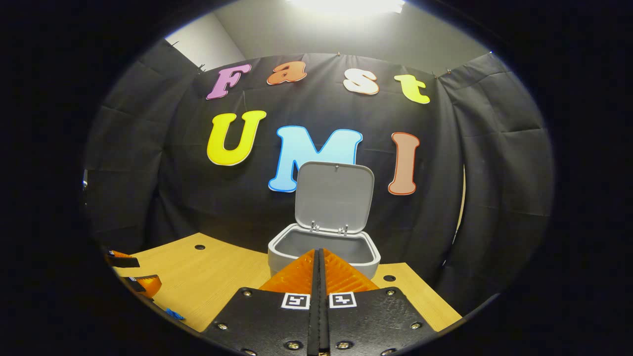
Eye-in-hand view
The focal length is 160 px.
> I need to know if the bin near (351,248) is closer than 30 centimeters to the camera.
No
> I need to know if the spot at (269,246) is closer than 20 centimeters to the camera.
No
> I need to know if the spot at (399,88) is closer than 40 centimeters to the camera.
No
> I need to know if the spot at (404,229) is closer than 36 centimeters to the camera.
No
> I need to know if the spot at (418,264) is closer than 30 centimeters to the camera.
No
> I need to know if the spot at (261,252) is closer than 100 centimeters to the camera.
Yes
